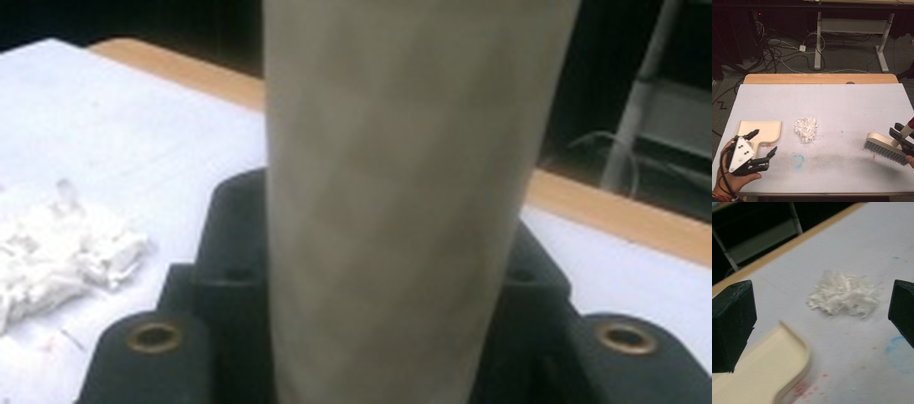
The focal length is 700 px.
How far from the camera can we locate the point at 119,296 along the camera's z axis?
1.233 feet

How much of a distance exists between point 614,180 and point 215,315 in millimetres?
1758

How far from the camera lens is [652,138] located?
67.07 inches

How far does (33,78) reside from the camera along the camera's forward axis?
2.049ft

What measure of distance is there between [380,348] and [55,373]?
0.997 ft

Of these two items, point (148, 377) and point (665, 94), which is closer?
point (148, 377)

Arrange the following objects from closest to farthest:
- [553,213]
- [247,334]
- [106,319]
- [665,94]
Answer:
[247,334] < [106,319] < [553,213] < [665,94]

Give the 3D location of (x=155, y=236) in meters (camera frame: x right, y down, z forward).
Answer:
(-0.128, 0.021, 0.429)

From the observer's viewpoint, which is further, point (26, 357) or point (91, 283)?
point (91, 283)

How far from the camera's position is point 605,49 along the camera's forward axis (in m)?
1.745

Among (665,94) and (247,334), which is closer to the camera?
(247,334)

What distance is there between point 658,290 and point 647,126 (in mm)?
1376

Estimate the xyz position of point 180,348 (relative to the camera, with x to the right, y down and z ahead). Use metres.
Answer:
(-0.019, 0.015, 0.071)

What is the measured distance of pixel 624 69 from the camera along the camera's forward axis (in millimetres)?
1719

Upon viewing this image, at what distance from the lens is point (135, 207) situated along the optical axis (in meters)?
0.456

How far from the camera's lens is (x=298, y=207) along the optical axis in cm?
6.2

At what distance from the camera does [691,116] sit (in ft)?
5.383

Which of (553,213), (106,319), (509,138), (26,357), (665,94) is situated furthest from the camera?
(665,94)

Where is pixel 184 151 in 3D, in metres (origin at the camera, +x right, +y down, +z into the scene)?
(-0.134, -0.038, 0.527)

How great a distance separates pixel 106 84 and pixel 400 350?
618 mm

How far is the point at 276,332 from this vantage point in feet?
0.246

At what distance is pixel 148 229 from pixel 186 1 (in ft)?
4.766

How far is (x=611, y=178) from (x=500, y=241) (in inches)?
69.18
